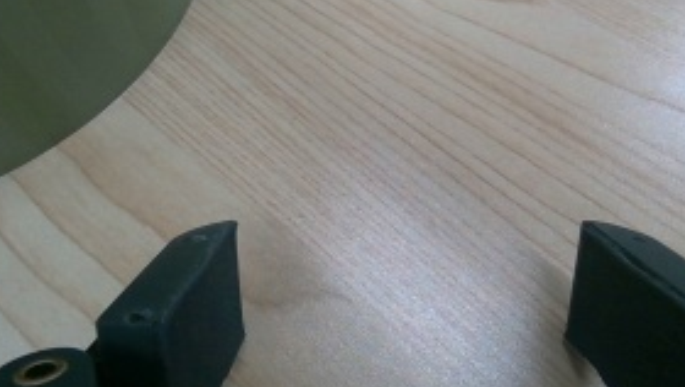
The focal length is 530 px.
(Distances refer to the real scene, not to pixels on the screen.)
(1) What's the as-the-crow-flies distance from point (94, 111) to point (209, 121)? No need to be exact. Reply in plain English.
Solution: Measured point to point, point (94, 111) and point (209, 121) are 3 centimeters apart.
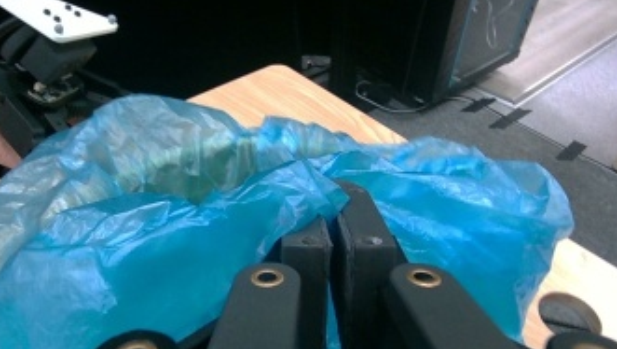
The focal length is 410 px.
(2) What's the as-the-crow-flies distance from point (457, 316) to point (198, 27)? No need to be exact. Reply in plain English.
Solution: Measured point to point, point (457, 316) and point (198, 27) are 140 centimeters apart.
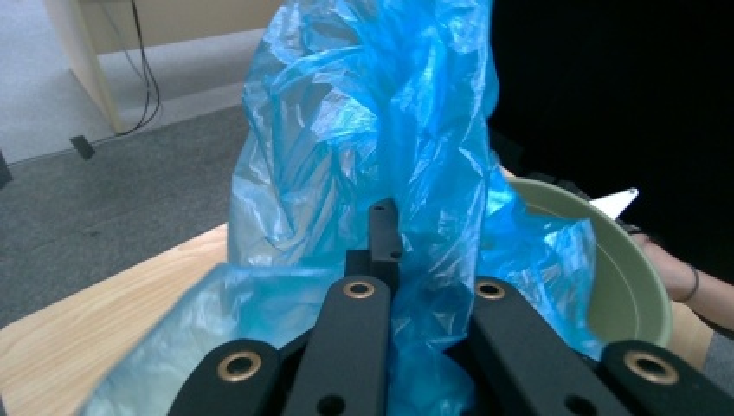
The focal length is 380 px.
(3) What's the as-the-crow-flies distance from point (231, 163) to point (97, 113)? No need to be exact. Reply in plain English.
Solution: Measured point to point, point (231, 163) and point (97, 113) are 63 centimeters apart.
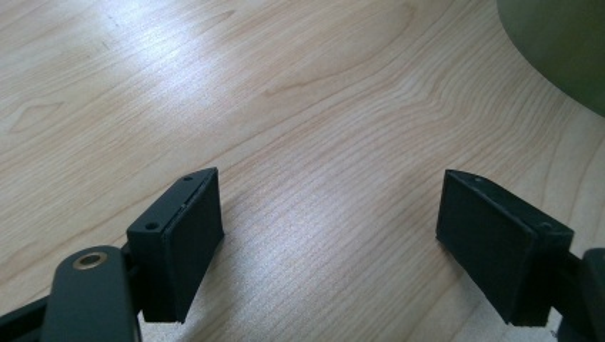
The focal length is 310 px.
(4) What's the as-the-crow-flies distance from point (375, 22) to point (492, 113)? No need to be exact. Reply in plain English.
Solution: Measured point to point, point (375, 22) and point (492, 113) are 7 centimeters apart.
